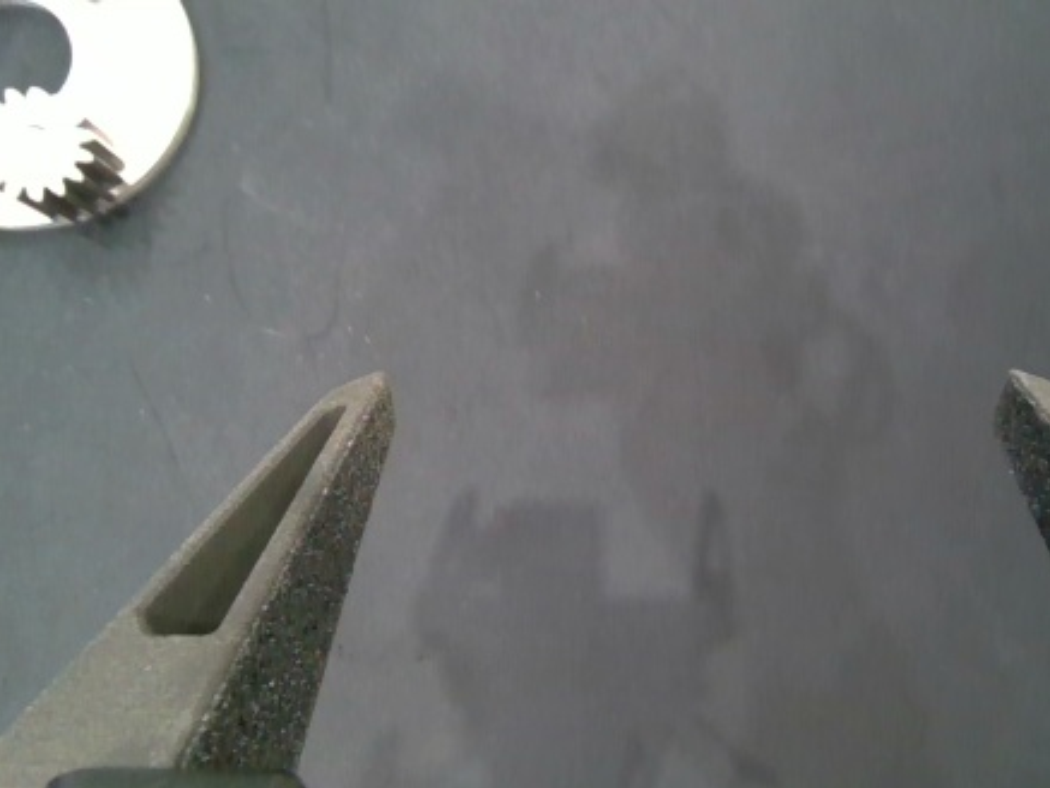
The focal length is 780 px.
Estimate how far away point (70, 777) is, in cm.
6.1
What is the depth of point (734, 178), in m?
0.352
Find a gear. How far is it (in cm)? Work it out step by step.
Location: (54, 164)
Opposite edges: (22, 202), (69, 116)
Size in pixels = √((69 - 22)² + (202 - 116)²) = 98 px
Real size ≈ 3.7 cm
Distance from the camera = focal length × real size / size in pixels = 780 × 3.7 / 98 = 29.4 cm
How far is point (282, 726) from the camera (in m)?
0.085
